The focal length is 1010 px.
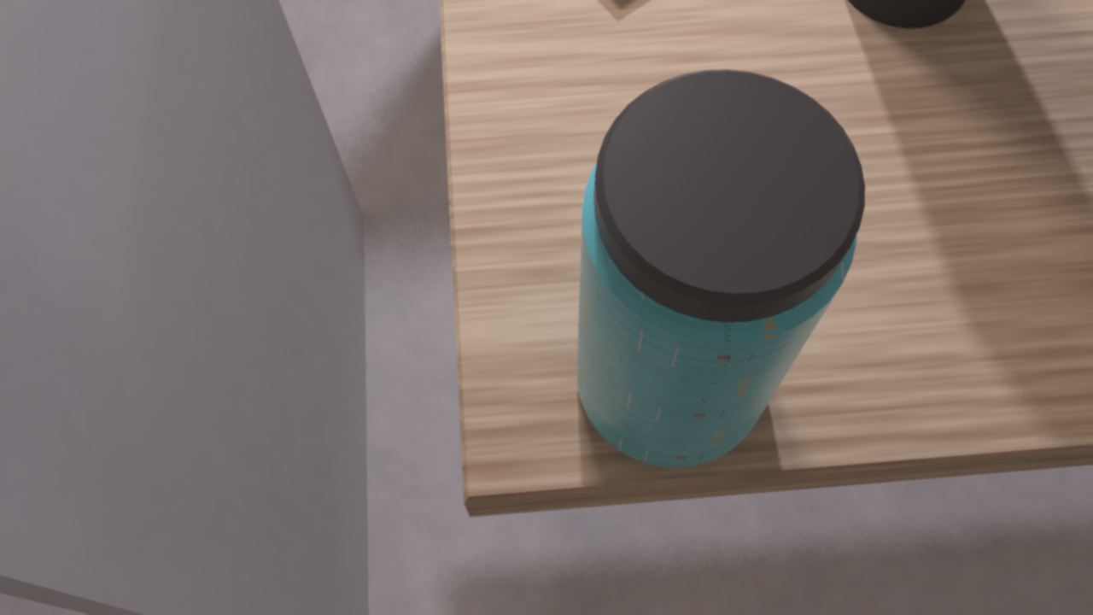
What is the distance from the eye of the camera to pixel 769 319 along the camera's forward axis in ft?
0.809

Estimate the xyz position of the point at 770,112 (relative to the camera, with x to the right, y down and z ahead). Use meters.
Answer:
(0.056, -0.048, 0.250)

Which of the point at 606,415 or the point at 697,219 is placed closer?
the point at 697,219

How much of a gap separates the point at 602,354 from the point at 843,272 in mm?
77

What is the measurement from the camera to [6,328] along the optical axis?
39.0cm

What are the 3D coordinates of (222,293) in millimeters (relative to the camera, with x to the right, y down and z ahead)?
(-215, -9, 668)

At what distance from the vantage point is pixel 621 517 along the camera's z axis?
3.722 ft

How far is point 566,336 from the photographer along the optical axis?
39.2 cm

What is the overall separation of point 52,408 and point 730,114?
1.044ft

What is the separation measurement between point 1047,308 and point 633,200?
0.763 ft

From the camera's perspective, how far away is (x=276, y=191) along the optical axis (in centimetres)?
83.7

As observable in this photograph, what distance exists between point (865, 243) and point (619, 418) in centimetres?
14.0

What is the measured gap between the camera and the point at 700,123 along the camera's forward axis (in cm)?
24.9

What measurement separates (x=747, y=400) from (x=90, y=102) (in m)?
0.357

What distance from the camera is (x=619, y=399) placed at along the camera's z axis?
318mm

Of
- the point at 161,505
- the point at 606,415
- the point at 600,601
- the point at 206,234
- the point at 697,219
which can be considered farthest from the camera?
the point at 600,601

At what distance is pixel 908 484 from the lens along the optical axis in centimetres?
114.3

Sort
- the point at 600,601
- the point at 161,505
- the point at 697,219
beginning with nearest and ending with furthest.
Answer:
the point at 697,219 < the point at 161,505 < the point at 600,601

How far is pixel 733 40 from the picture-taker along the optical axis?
1.458 feet

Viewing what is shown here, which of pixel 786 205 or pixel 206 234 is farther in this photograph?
pixel 206 234

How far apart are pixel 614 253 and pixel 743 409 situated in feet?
0.297

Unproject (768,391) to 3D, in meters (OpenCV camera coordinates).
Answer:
(0.067, 0.026, 0.307)
